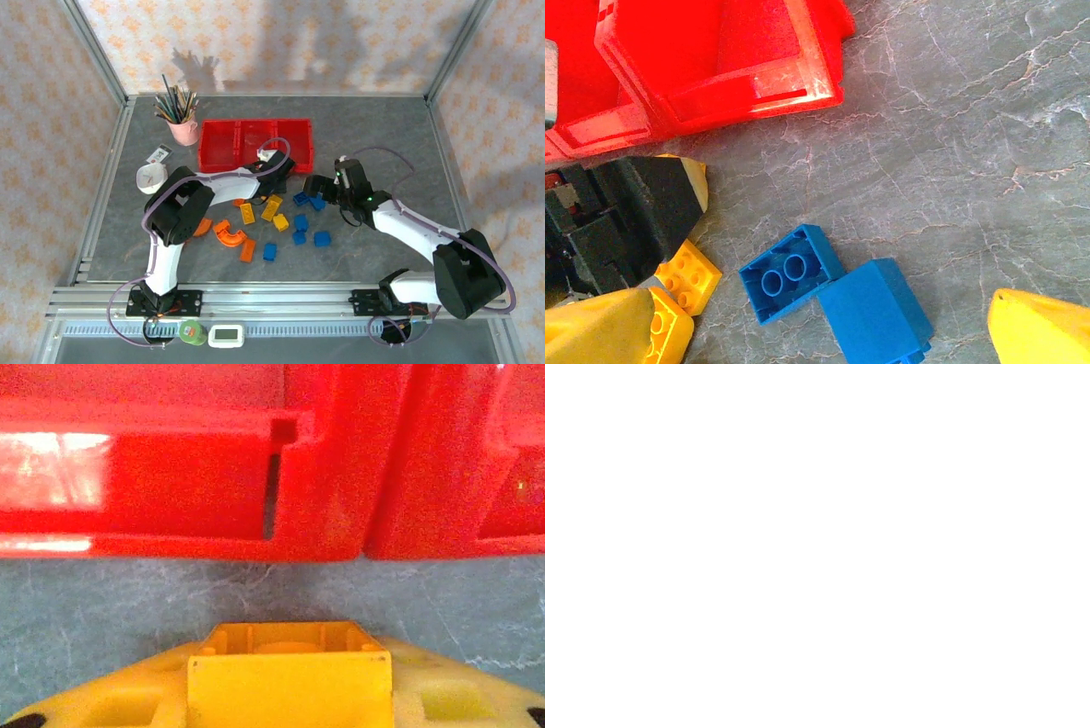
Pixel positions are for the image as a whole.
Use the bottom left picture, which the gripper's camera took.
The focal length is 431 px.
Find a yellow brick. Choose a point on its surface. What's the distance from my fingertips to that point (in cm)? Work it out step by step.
Where the fingertips would meet: pixel (298, 661), depth ≈ 9.4 cm
Yellow brick: pixel (291, 693), depth ≈ 6.6 cm
Ahead = object depth - fingertip depth = 6.6 - 9.4 = -2.8 cm
Right of the fingertips ≈ -0.1 cm
Down from the fingertips ≈ -0.5 cm
Distance = √(ahead² + right² + down²) = √((-2.8)² + (-0.1)² + (-0.5)²) = 2.8 cm
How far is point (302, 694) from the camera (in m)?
0.066
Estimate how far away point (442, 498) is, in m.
0.061
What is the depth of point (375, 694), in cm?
6.7
